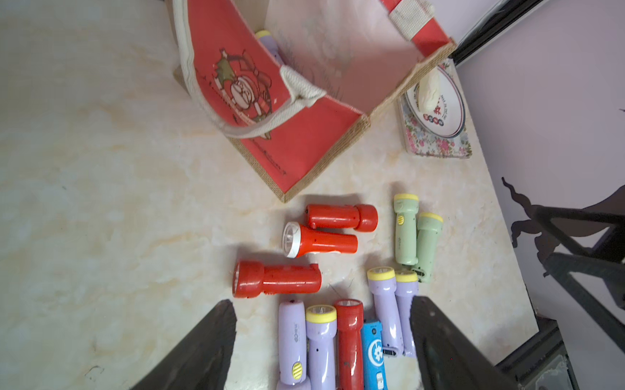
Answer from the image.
Q1. From where this photo was taken, how far away is the tan jute tote bag at [301, 136]?
A1. Roughly 10.0 inches from the viewpoint.

Q2. Which of the two, pixel [218, 226] or pixel [462, 264], is further from the camera?
A2. Pixel [462, 264] is more distant.

Q3. Give me the range from the camera to pixel [100, 88].
A3. Looks like 12.7 inches.

Q4. how far away is pixel [360, 210] from the camera in this shot
A4. Around 16.0 inches.

Q5. Checking: how far is pixel [124, 187] from my camera right now?
A5. Maybe 12.4 inches.

